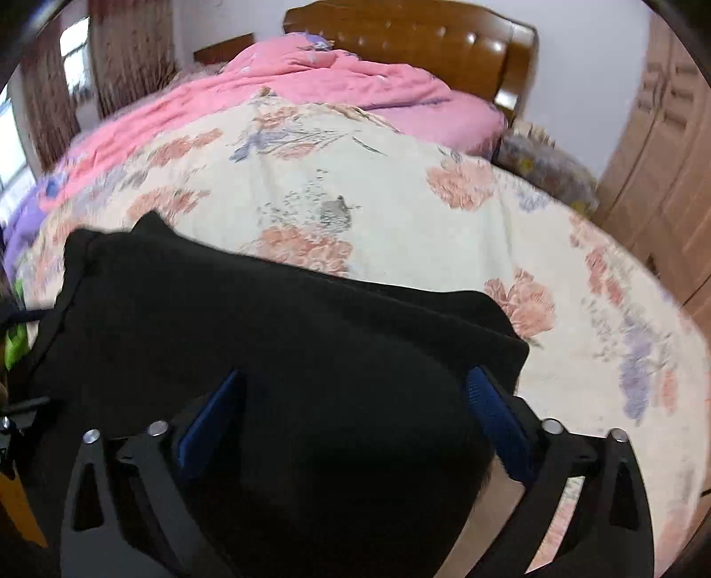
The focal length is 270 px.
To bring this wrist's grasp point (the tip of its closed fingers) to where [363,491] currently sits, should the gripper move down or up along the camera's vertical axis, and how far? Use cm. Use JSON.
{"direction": "down", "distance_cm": 4.1}

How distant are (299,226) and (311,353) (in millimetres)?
143

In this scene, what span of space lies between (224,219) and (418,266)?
0.183 meters

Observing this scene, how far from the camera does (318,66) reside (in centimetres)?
97.4

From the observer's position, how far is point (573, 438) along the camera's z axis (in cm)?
5.4

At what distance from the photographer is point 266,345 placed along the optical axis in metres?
0.109

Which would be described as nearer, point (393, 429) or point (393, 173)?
point (393, 429)

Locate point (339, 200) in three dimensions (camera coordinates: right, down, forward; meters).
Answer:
(-0.017, -0.088, 0.247)

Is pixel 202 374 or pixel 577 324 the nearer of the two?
pixel 202 374

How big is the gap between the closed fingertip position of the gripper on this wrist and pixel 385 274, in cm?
8.5

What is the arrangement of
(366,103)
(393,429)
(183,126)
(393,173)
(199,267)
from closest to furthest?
(393,429)
(199,267)
(393,173)
(183,126)
(366,103)

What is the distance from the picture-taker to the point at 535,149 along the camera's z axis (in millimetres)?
959

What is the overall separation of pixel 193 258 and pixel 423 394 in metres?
0.127

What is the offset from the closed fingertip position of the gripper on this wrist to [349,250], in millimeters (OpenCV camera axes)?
(-7, -71, 79)

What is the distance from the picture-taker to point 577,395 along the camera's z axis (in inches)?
5.46

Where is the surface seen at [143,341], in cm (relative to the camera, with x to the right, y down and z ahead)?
(-10.0, 2.2, 9.8)

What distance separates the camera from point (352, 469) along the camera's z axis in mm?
91

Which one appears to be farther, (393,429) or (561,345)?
(561,345)

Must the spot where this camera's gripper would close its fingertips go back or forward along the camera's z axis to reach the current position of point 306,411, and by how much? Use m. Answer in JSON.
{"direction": "back", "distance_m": 0.031}

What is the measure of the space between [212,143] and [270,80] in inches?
29.84

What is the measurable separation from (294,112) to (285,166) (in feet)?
0.816

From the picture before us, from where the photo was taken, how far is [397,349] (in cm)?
12.1

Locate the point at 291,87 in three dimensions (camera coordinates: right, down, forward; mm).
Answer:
(-213, -672, 685)

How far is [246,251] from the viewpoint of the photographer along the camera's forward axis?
0.208m

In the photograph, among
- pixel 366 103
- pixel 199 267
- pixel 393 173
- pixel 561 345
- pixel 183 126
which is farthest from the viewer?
pixel 366 103

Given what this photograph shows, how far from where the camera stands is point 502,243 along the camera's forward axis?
21.9 centimetres

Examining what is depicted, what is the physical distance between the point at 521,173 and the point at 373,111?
0.763m
